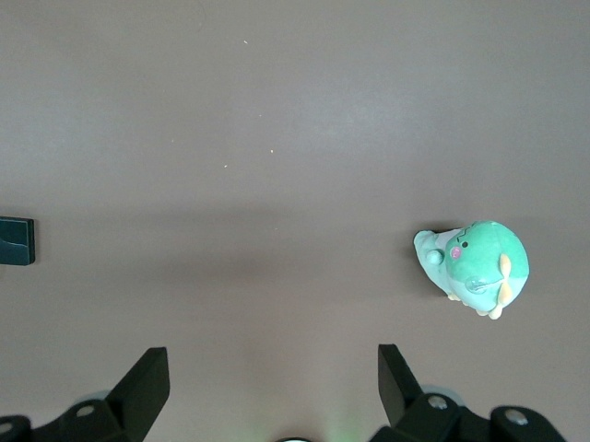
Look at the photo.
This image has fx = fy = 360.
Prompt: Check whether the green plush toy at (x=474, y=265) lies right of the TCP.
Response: Yep

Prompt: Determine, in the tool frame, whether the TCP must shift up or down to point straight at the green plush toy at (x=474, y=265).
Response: Down

